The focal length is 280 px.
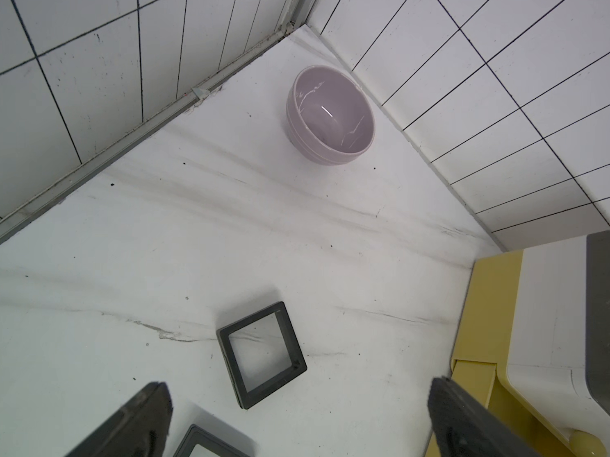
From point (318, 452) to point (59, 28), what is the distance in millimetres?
385

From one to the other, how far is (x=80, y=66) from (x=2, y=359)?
0.207 metres

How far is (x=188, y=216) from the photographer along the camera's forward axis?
273 millimetres

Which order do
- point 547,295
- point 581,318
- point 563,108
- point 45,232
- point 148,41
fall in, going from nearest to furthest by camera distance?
point 45,232
point 148,41
point 581,318
point 547,295
point 563,108

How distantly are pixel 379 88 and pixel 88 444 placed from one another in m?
0.543

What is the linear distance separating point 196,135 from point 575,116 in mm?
500

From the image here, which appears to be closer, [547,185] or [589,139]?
[589,139]

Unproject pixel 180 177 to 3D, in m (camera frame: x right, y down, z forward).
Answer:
(-0.129, -0.049, 0.281)

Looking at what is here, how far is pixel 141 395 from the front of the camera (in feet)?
0.261

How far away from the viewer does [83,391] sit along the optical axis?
0.655 feet

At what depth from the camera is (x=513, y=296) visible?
389mm

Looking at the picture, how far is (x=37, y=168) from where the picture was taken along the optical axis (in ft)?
0.740

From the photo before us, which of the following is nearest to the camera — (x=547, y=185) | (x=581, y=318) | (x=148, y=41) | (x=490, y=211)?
(x=148, y=41)

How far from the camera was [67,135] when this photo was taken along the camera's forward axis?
0.232m

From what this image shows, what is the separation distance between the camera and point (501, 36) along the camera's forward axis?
38.2 cm

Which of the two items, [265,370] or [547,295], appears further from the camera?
[547,295]

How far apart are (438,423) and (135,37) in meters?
0.310

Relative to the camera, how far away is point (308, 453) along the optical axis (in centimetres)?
27.0

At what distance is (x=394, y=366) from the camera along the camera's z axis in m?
0.348

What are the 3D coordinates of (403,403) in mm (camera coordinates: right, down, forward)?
(119, 202, 340)

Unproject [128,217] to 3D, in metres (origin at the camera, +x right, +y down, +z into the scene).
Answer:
(-0.164, -0.010, 0.247)

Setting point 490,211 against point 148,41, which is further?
point 490,211

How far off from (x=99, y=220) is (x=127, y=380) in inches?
5.14
